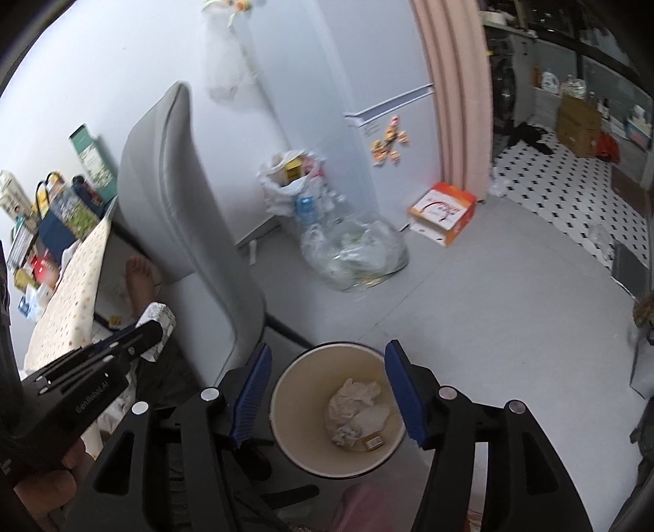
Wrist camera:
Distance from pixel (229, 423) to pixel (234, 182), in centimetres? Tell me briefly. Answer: Around 120.0cm, point to point.
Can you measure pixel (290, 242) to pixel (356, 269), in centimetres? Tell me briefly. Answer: Approximately 48.0cm.
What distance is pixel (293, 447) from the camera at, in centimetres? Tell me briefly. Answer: 37.3cm or so.
